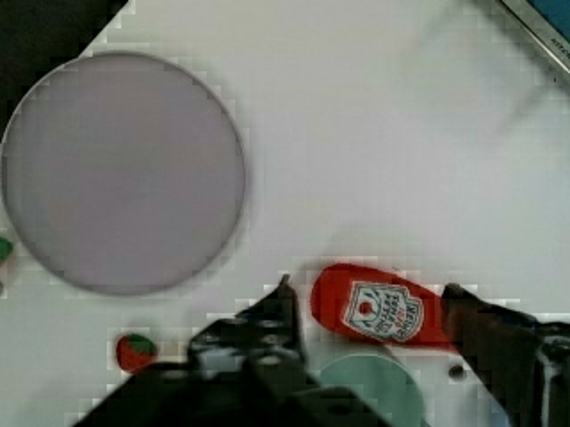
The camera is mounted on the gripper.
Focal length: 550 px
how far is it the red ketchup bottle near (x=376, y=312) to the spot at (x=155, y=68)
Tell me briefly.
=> ~11.7 inches
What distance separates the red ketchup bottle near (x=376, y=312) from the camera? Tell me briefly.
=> 19.8 inches or so.
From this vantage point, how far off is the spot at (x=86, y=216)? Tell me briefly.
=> It's about 19.2 inches away.
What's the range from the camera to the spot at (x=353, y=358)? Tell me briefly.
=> Depth: 20.4 inches.
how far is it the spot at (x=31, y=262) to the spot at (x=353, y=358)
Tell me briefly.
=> About 12.3 inches.
